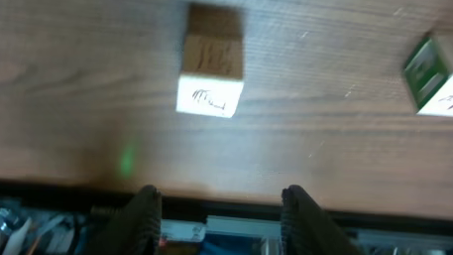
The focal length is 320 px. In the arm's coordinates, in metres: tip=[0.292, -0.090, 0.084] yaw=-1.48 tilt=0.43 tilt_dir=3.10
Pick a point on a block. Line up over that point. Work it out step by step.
Block: at (210, 79)
Where the gripper would land: (229, 10)
Gap right in the picture ≈ -0.007 m
Gap up in the picture ≈ -0.018 m
Picture right, in the arm's axes = (cos(yaw), sin(yaw)) = (cos(-1.48), sin(-1.48)) = (0.091, -0.996)
Picture up, in the arm's axes = (-sin(yaw), cos(yaw)) = (0.996, 0.091)
Move = gap right × picture right + gap up × picture up = -0.007 × (0.091, -0.996) + (-0.018) × (0.996, 0.091) = (-0.019, 0.005) m
Goal = tip + move = (0.292, -0.090) + (-0.019, 0.005) = (0.273, -0.085) m
Distance to move = √((-0.019)² + 0.005²) = 0.01965 m
Lined up before moving (within 0.02 m)? 0.01965 < 0.02, so yes
